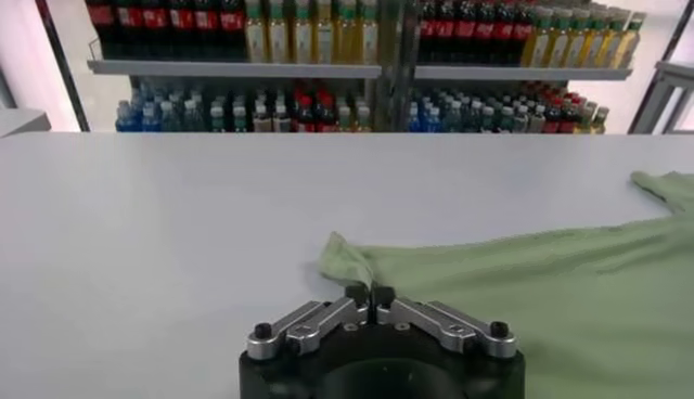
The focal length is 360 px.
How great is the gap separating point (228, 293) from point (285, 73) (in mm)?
1060

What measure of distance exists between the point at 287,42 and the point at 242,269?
107.4 centimetres

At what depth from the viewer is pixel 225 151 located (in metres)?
0.385

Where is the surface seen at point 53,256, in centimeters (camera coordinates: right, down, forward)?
(-19.5, 3.4, 23.5)

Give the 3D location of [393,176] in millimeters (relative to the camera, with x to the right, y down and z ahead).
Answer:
(46, -29, 357)

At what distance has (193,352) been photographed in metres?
0.183

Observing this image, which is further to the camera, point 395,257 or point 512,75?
point 512,75

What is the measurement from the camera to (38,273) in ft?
0.728

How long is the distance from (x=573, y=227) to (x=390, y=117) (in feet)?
3.222

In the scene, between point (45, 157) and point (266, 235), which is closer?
point (266, 235)

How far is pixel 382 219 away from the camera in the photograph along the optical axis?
0.959 feet

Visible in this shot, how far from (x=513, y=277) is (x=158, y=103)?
4.218 feet

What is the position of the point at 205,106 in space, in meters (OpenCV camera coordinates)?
(-0.500, -0.347, 1.257)

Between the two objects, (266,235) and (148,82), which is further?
(148,82)

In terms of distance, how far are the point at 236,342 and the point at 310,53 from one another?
112.6 cm

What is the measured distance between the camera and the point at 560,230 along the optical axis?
28.9 cm

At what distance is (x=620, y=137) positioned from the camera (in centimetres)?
49.4

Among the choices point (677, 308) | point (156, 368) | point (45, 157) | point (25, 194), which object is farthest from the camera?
point (45, 157)

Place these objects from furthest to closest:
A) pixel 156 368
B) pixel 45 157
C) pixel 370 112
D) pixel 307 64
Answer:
1. pixel 370 112
2. pixel 307 64
3. pixel 45 157
4. pixel 156 368

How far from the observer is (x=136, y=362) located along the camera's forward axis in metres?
0.176

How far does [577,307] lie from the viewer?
223 millimetres

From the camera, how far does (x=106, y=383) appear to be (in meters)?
0.167

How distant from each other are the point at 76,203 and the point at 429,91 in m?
1.420
